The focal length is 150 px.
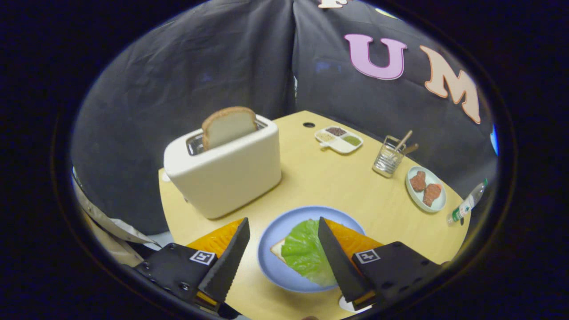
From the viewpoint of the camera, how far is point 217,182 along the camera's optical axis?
0.219 m

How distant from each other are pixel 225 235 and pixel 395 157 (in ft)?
1.433

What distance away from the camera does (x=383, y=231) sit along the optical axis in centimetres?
24.3

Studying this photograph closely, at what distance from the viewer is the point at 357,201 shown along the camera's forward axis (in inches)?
12.48

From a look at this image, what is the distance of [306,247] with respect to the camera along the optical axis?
20.4 cm

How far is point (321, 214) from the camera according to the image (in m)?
0.276

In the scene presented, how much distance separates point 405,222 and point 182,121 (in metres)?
0.992

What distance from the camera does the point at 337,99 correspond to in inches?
25.86

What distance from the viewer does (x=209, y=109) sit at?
63.3cm

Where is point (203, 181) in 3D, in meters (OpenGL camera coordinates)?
(-0.132, -0.027, -0.198)

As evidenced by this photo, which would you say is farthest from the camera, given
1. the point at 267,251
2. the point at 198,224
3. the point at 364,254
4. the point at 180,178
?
the point at 198,224

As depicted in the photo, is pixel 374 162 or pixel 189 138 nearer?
pixel 189 138

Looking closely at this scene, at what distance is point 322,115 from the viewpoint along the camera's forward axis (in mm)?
770

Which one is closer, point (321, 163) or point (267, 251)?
point (267, 251)

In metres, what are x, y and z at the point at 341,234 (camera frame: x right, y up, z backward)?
(0.045, -0.067, -0.105)

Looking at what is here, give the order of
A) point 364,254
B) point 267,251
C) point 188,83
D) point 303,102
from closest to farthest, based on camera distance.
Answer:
point 364,254, point 267,251, point 188,83, point 303,102

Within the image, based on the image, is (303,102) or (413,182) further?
(303,102)

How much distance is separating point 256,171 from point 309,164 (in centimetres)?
19.0

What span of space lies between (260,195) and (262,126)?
0.600 feet

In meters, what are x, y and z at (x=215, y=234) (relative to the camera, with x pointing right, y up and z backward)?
(-0.061, -0.067, -0.099)

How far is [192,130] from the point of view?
63.5 cm

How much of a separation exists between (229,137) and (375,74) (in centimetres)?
67.8

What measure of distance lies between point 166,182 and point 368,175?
0.627 m
